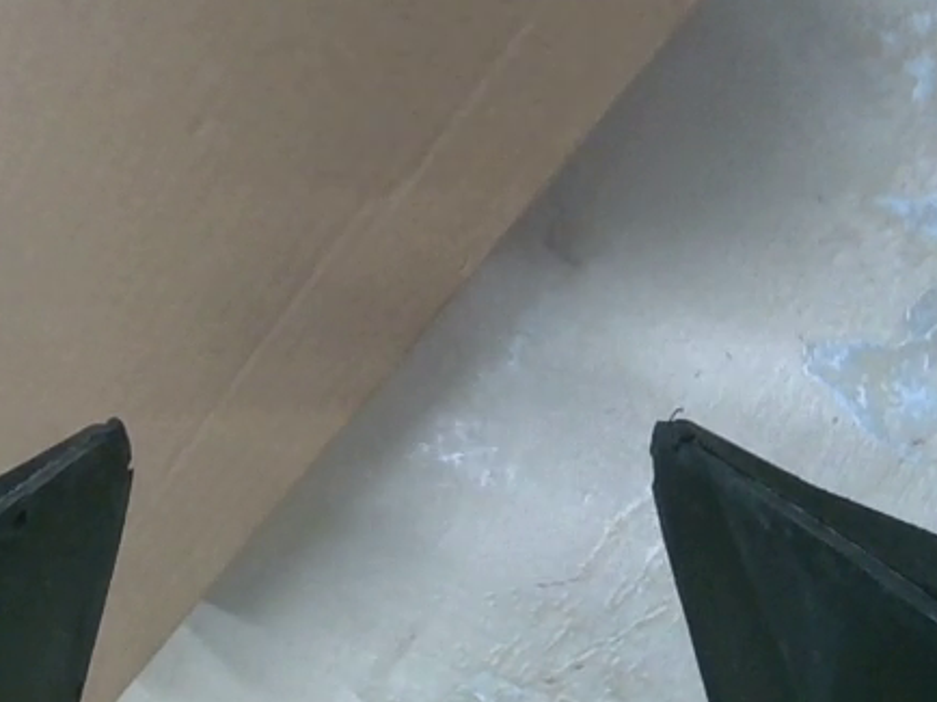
Would the hand remain short of the box at [52, 46] following a 0.03 metres forward move along its axis? (Y/N) -> Y.
For the next grasp on the box at [52, 46], shift left or shift right? Reply in plain English. -> To line up with the box at [52, 46], the gripper must shift left.
